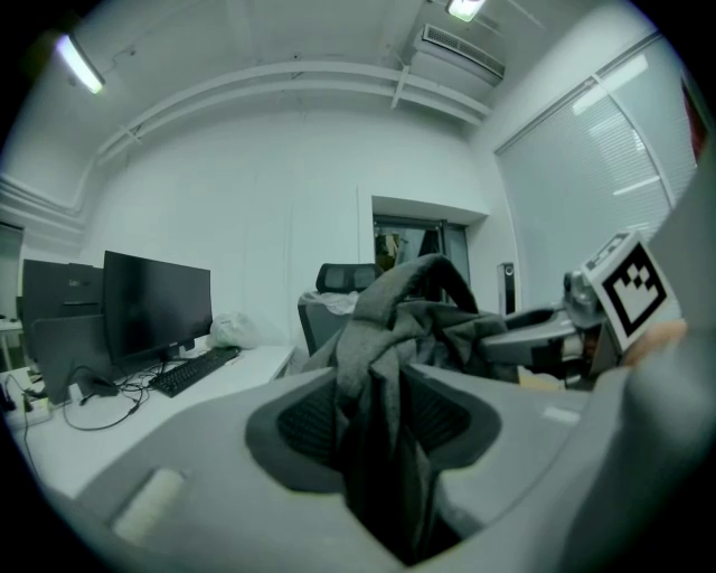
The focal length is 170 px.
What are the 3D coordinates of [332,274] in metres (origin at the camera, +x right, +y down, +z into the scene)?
(-0.168, -0.056, 0.930)

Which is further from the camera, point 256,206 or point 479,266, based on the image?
point 479,266

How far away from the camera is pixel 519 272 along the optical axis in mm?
1218

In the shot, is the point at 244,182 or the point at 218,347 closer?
the point at 218,347

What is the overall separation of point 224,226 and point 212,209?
0.745 feet

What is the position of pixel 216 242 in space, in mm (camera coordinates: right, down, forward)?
(-1136, -330, 1051)

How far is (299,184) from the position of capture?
1.169 m

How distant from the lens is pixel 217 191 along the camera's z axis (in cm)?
105.7

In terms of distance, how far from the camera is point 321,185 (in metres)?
1.196

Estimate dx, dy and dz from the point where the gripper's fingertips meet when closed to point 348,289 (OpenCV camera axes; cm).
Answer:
(-9.0, -2.8, 83.2)

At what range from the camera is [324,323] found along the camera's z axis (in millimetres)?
844

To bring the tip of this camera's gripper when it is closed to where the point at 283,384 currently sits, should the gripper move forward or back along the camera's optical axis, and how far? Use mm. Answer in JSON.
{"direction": "back", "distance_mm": 40}

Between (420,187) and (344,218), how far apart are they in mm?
763

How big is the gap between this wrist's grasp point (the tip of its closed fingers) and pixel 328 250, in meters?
1.134

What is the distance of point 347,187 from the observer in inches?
48.37

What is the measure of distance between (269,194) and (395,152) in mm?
1181

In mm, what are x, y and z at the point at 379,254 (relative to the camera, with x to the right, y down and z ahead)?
(187, -337, 1863)

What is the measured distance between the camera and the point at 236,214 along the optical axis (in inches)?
42.61

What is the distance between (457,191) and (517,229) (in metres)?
0.692

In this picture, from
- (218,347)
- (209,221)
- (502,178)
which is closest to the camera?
(218,347)

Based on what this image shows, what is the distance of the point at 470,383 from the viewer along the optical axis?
0.060 m

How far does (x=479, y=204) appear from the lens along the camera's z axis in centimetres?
147.5

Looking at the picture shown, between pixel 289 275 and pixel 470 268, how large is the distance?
194.6cm

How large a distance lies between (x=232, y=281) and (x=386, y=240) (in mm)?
1547

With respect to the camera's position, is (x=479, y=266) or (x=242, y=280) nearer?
(x=242, y=280)

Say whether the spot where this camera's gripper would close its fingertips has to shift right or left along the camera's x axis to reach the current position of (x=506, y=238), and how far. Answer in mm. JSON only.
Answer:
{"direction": "right", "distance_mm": 1379}

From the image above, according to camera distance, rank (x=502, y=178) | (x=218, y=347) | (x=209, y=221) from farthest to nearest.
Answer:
1. (x=502, y=178)
2. (x=209, y=221)
3. (x=218, y=347)
